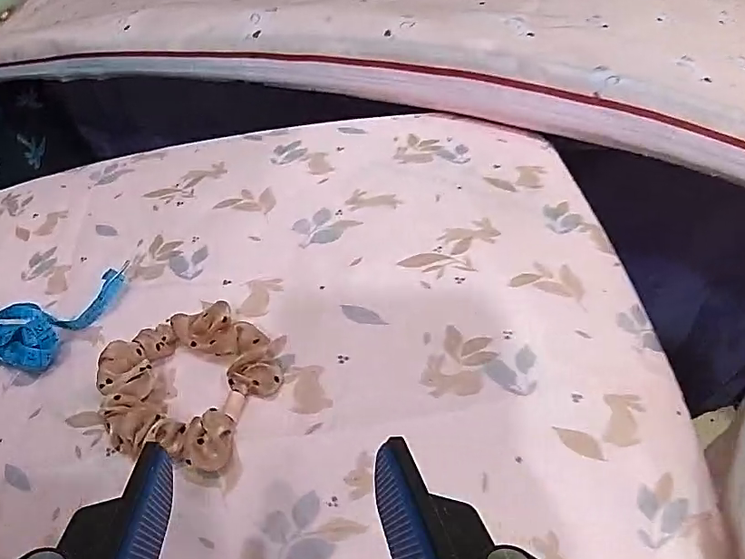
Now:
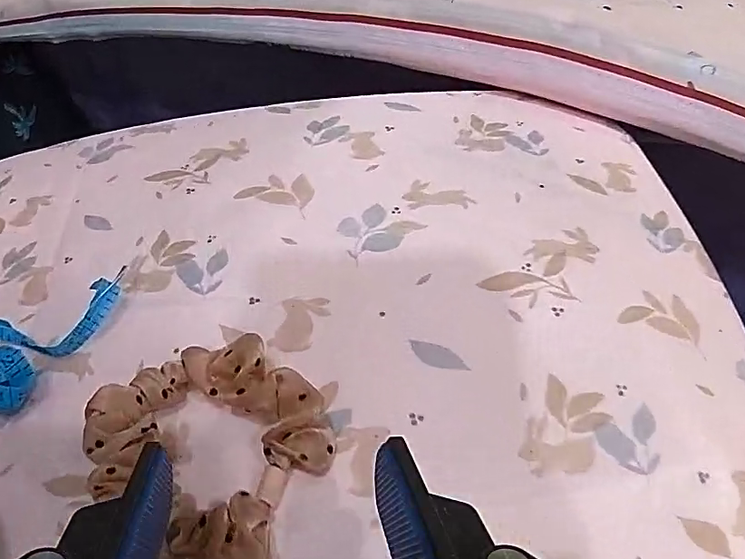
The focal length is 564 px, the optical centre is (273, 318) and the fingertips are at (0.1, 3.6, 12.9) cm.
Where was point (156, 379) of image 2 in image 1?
[151, 336]
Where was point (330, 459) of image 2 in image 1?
[277, 386]
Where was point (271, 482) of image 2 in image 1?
[233, 402]
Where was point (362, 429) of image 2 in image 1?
[304, 368]
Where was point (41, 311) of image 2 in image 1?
[62, 298]
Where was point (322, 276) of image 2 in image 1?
[278, 262]
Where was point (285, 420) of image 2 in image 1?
[242, 356]
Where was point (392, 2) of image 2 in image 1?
[346, 43]
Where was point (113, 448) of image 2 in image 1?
[120, 383]
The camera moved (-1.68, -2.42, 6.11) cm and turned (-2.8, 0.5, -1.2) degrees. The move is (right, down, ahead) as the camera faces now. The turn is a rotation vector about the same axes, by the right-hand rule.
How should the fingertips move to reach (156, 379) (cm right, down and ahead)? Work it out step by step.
Match in image 1: (151, 336)
Lens distortion: small
Without the rotation = (151, 336) rotated by (2.8, -0.5, 1.2) degrees = (146, 306)
Disparity in y = 306 - 379 = -73 px
Pixels from centre = 306 - 318 = -12 px
Depth = (focal length · move down - pixels from centre · move ahead) / disparity = (564 · (-2.42) - (-12) · 6.11) / (-73) = (-1364.88 - (-73.32)) / (-73) = -1291.56 / (-73) = 17.7 cm
Right of the camera = (x - centre x) · depth / focal length = (156 - 273) · 17.7 / 564 = -3.7 cm
Down from the camera = (y - centre y) · depth / focal length = (379 - 318) · 17.7 / 564 = 1.9 cm
Offset = (right, down, depth) - fingertips = (-3.7, 1.9, 17.7) - (0.1, 3.6, 12.9) = (-3.8, -1.7, 4.8) cm
Is that point where the fingertips would close? no
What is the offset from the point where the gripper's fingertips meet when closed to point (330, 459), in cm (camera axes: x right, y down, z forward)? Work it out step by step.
Match in image 1: (277, 386)
Lens distortion: small
Without the rotation = (277, 386) rotated by (2.8, -0.5, 1.2) degrees = (271, 358)
Disparity in y = 358 - 459 = -101 px
Pixels from centre = 358 - 318 = 40 px
Depth = (focal length · move down - pixels from centre · move ahead) / disparity = (564 · (-2.42) - 40 · 6.11) / (-101) = (-1364.88 - 244.4) / (-101) = -1609.28 / (-101) = 15.9 cm
Right of the camera = (x - centre x) · depth / focal length = (330 - 273) · 15.9 / 564 = 1.6 cm
Down from the camera = (y - centre y) · depth / focal length = (459 - 318) · 15.9 / 564 = 4.0 cm
Offset = (right, down, depth) - fingertips = (1.6, 4.0, 15.9) - (0.1, 3.6, 12.9) = (1.5, 0.4, 3.0) cm
Is that point where the fingertips would close? no
